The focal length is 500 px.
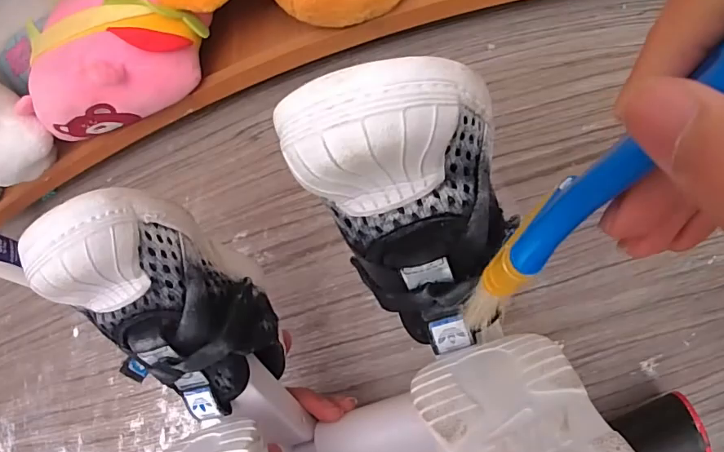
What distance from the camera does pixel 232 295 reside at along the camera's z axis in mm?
228

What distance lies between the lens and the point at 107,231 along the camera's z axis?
16.6 centimetres

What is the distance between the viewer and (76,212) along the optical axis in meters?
0.16

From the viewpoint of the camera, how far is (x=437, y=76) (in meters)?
0.15

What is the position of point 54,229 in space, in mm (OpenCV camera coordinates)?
(-113, -2, 159)

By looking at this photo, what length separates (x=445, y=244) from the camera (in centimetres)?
18.4

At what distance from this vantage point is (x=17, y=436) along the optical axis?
1.433ft

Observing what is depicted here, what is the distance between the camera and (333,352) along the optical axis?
360 millimetres

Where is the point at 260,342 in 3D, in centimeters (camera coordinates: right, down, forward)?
(-5.3, 5.8, 25.0)

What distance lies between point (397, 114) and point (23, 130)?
41.9cm

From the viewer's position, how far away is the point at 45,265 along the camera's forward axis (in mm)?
158

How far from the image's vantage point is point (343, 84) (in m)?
0.14

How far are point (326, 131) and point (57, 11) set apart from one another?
0.37 m

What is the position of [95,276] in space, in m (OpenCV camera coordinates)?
(-0.101, 0.016, 0.169)

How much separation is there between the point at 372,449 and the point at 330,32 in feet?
1.06
